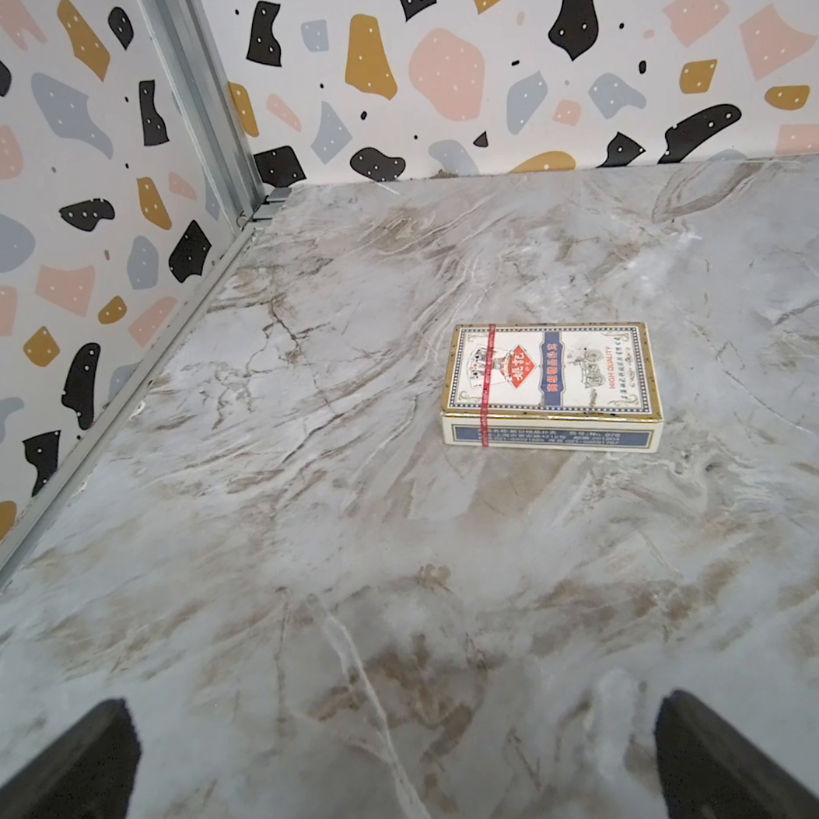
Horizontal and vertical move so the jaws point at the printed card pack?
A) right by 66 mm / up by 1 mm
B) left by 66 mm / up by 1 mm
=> A
